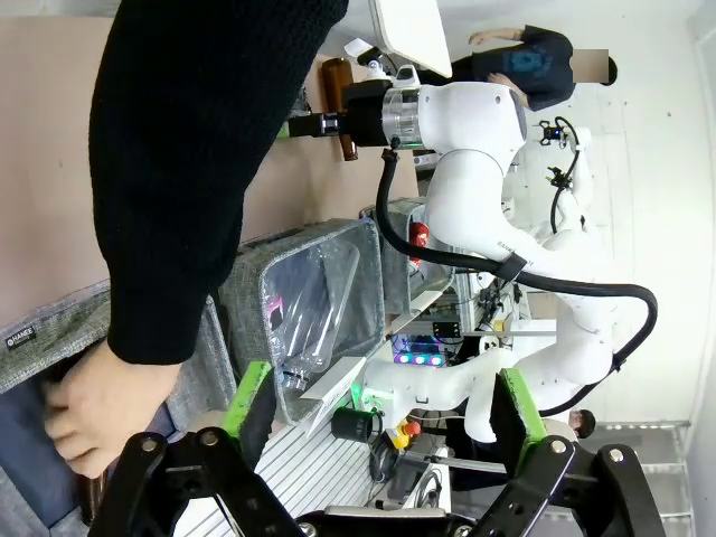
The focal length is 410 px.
0.63 m: is pixel 351,489 farther than that from the camera?
Yes

From the camera's viewpoint, is pixel 682,95 closer in than pixel 128,384?
No

Which is nearer to us in this shot, pixel 627,88 or pixel 82,452?
Pixel 82,452

Work out how far pixel 643,194 is from the camera's viewpoint.
2.411 m

